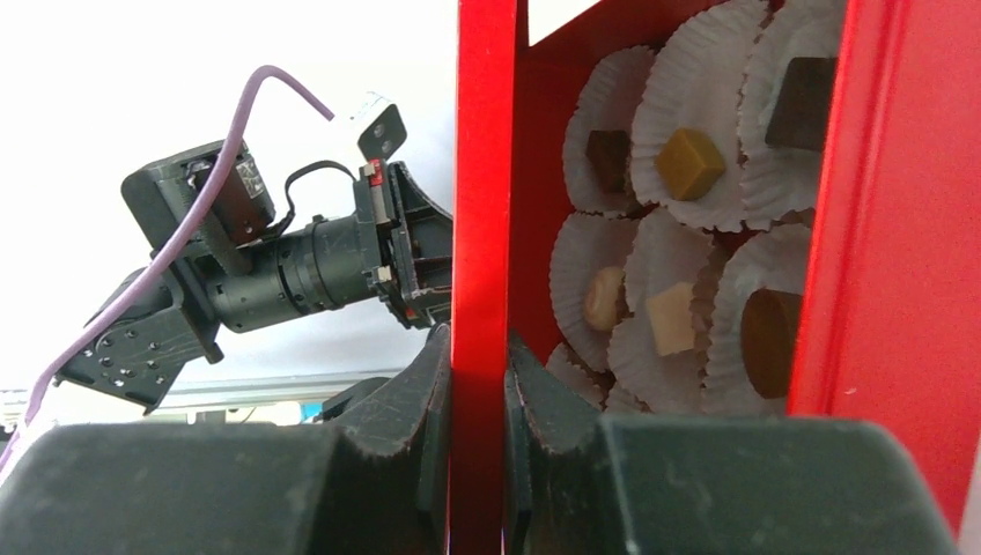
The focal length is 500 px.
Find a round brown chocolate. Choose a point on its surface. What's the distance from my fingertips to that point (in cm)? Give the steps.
Where the fingertips would meet: at (476, 338), depth ≈ 14.9 cm
Round brown chocolate: at (771, 312), depth ≈ 17.2 cm
Forward = object depth − fingertip depth = 17.2 − 14.9 = 2.3 cm
Right of the fingertips ≈ 10.1 cm
Down from the fingertips ≈ -0.6 cm
Total distance = √(forward² + right² + down²) = √(2.3² + 10.1² + (-0.6)²) = 10.4 cm
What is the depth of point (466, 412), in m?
0.11
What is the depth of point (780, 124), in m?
0.17
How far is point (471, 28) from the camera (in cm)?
9.9
